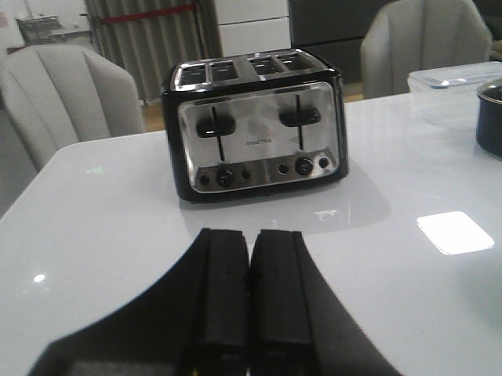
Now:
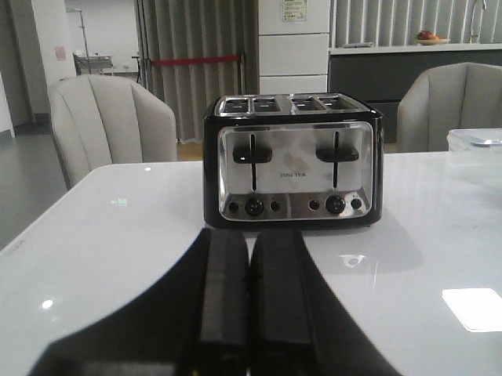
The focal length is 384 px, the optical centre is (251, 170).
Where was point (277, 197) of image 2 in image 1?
[246, 166]
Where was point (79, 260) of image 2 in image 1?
[56, 252]
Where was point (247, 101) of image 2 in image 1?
[204, 67]
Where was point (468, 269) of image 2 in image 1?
[431, 213]
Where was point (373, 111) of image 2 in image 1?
[331, 69]
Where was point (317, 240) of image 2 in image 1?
[290, 202]
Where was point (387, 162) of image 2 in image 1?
[353, 112]
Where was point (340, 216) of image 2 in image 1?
[309, 177]
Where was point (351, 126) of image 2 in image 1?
[310, 88]
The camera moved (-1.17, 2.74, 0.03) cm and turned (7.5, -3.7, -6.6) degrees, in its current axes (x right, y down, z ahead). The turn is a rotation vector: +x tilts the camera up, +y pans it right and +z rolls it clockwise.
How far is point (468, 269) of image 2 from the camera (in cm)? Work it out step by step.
Match in image 1: (431, 213)
Lens distortion: small
Without the rotation = (431, 213) rotated by (-7.5, 3.7, 6.6) degrees = (458, 291)
Disparity in y = 291 − 269 = 22 px
Pixels from centre = 291 − 170 = 121 px
Depth = (focal length × move down − pixels from centre × move ahead) ÷ disparity = (384 × 2.74 − 121 × 0.03) ÷ 22 = (1052.16 − 3.63) ÷ 22 = 1048.53 ÷ 22 = 47.7 cm
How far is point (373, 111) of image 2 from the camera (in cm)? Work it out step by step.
Match in image 1: (331, 69)
Lens distortion: small
Without the rotation = (331, 69) rotated by (-7.5, 3.7, 6.6) degrees = (363, 131)
Disparity in y = 131 − 111 = 20 px
Pixels from centre = 131 − 170 = -39 px
Depth = (focal length × move down − pixels from centre × move ahead) ÷ disparity = (384 × 2.74 − (-39) × 0.03) ÷ 20 = (1052.16 − (-1.17)) ÷ 20 = 1053.33 ÷ 20 = 52.7 cm
